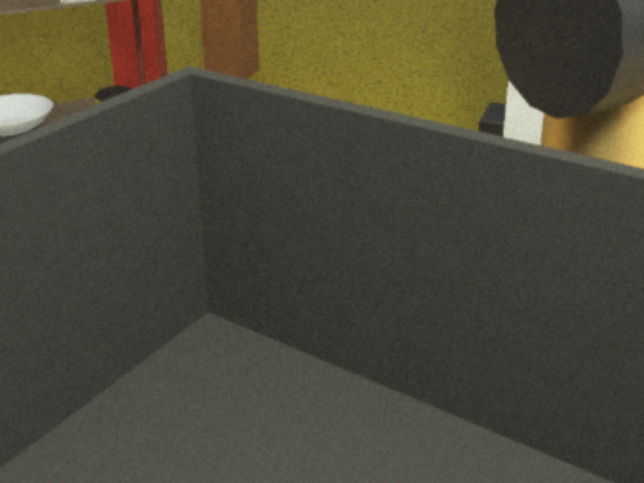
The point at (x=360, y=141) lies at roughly 17.1 inches from the camera.
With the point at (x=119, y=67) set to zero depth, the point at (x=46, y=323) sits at -79.9 inches.
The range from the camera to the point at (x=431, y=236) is 17.2 inches.
